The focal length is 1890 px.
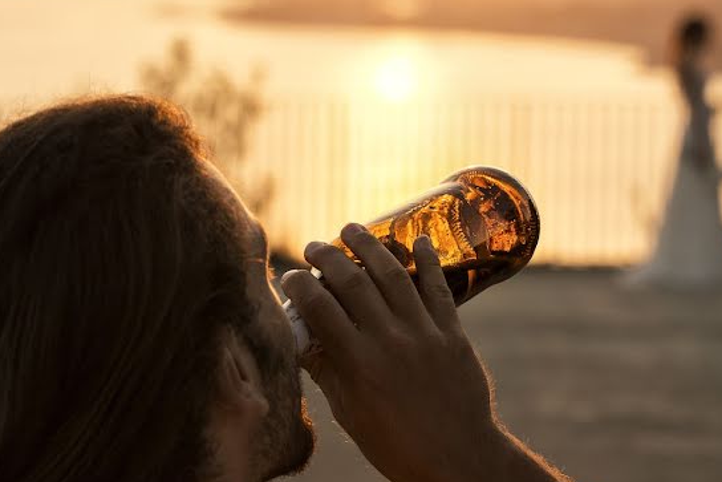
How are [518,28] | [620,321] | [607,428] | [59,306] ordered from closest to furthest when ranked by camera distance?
[59,306] < [607,428] < [620,321] < [518,28]

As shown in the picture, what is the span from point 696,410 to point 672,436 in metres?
0.60

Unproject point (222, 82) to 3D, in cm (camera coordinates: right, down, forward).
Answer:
(-112, -127, 1522)

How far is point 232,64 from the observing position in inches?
612

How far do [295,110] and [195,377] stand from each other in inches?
781

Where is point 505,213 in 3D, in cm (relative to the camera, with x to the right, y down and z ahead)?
(15, -3, 190)

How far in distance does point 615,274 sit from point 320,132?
645cm

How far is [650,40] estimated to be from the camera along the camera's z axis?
61563 mm

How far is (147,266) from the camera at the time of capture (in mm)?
1329

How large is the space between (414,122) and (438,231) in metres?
19.2

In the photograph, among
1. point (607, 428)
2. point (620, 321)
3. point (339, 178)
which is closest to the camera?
point (607, 428)

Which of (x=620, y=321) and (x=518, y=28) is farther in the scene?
(x=518, y=28)

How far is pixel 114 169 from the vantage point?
1.37 meters

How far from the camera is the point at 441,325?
1443mm

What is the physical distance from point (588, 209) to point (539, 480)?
1958cm

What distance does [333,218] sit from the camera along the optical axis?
63.6 ft

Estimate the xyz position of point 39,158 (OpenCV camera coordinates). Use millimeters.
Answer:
(-231, -59, 1364)

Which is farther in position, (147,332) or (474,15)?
(474,15)

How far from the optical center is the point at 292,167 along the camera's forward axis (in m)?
20.9

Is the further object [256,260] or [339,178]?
[339,178]

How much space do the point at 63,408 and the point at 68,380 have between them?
0.07 feet

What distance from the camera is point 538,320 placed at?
1310cm

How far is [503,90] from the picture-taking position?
31.0 m
